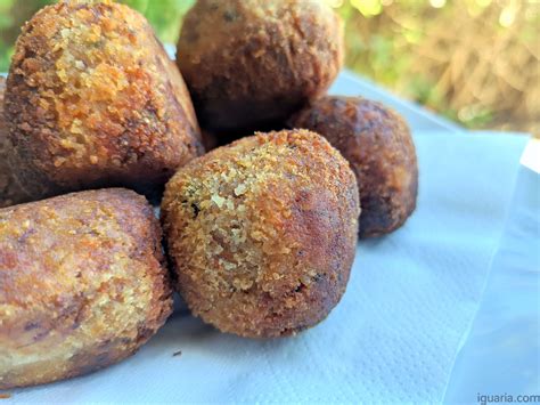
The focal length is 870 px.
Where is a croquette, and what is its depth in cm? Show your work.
Location: (262, 233)
Endpoints: (221, 329), (308, 132)
Size in pixels = sqrt((308 - 221)**2 + (329 - 132)**2) = 215 px
True size ~ 3.7 cm
Distance from the camera = focal length * true size / size in pixels = 870 * 3.7 / 215 = 15.0 cm
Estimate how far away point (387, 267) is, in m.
0.186
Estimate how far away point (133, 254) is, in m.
0.146
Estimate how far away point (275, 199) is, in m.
0.148
